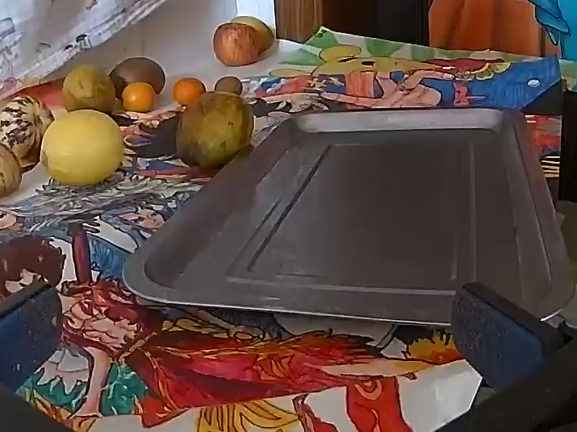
**Question:** Is the yellow fruit at pixel (85, 142) too wide for the jaws at an opening of 10cm?
**Answer:** No

**Question:** is the small orange at pixel (139, 94) farther from the camera than the yellow fruit at pixel (85, 142) or closer? one word please
**Answer:** farther

